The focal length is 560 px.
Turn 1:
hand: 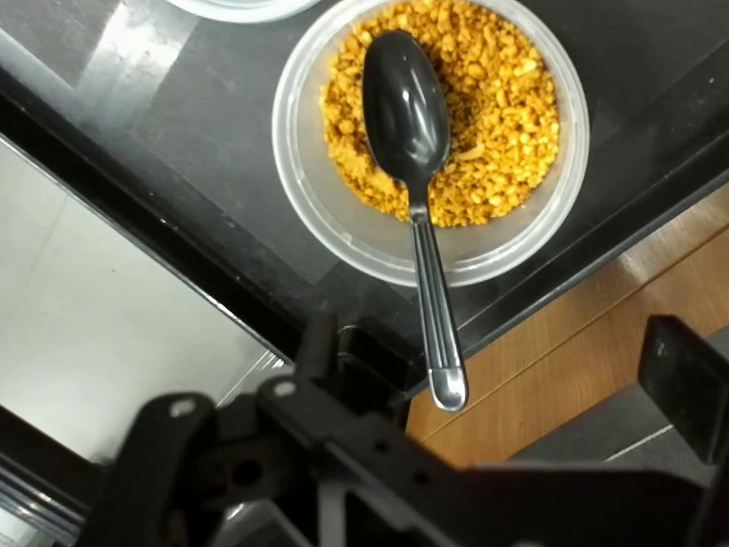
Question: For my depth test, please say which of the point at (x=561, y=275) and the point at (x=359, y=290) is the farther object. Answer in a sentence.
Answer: Between the point at (x=359, y=290) and the point at (x=561, y=275), the one that lies farther from the camera is the point at (x=359, y=290).

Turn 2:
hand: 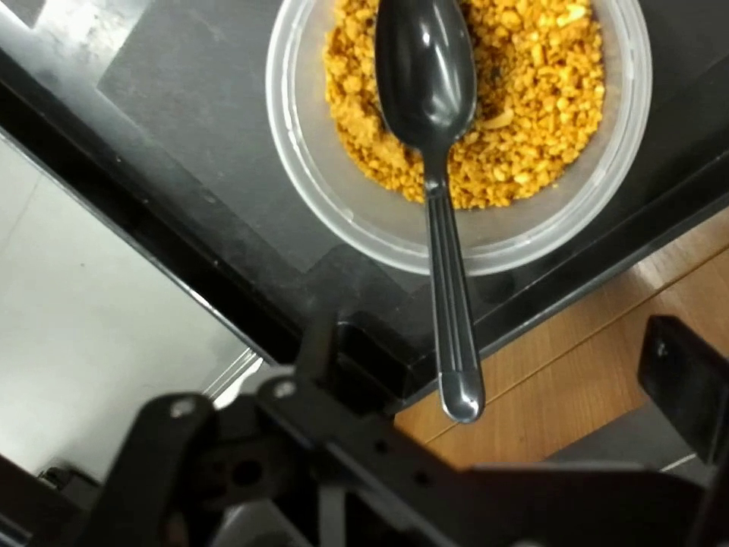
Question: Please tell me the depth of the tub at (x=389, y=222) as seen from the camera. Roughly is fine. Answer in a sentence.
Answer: In this image, the depth of the tub at (x=389, y=222) is roughly 220 millimetres.

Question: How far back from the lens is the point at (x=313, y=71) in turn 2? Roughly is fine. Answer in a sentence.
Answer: From the lens, the point at (x=313, y=71) in turn 2 is about 203 millimetres away.

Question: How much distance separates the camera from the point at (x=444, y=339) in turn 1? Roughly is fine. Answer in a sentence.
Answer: The point at (x=444, y=339) in turn 1 lies at roughly 228 millimetres from the camera.

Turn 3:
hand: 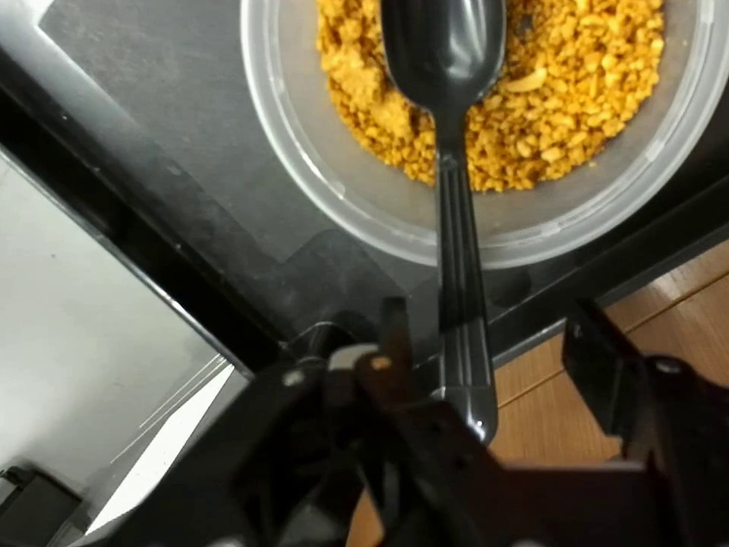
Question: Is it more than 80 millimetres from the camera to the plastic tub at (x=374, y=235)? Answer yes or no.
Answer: yes

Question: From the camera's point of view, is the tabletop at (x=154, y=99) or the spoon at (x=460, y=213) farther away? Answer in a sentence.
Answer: Between the spoon at (x=460, y=213) and the tabletop at (x=154, y=99), the one lying at greater depth is the tabletop.

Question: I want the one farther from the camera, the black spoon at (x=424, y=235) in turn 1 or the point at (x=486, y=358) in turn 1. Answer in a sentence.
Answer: Between the point at (x=486, y=358) in turn 1 and the black spoon at (x=424, y=235) in turn 1, the one that lies farther from the camera is the point at (x=486, y=358) in turn 1.

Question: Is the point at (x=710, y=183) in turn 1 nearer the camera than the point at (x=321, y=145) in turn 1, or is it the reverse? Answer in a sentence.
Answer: Between the point at (x=710, y=183) in turn 1 and the point at (x=321, y=145) in turn 1, the one closer to the camera is the point at (x=710, y=183) in turn 1.

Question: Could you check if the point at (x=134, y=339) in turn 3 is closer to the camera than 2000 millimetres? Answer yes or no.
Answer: yes

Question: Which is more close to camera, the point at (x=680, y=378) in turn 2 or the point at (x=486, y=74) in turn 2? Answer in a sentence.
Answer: The point at (x=680, y=378) in turn 2 and the point at (x=486, y=74) in turn 2 differ in depth, and the closer of them is the point at (x=680, y=378) in turn 2.

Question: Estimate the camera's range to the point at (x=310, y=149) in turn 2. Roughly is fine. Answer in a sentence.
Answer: From where the picture was taken, the point at (x=310, y=149) in turn 2 is about 204 millimetres away.

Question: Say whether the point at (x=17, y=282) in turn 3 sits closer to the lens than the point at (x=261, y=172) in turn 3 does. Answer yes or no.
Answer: no

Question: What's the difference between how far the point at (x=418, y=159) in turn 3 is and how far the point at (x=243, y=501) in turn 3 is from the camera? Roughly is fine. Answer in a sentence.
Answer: The depth gap between the point at (x=243, y=501) in turn 3 and the farther point at (x=418, y=159) in turn 3 is 105 millimetres.

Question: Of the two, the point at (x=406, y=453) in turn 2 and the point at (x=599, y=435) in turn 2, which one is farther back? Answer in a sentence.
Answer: Given the point at (x=406, y=453) in turn 2 and the point at (x=599, y=435) in turn 2, the farther one from the lens is the point at (x=599, y=435) in turn 2.

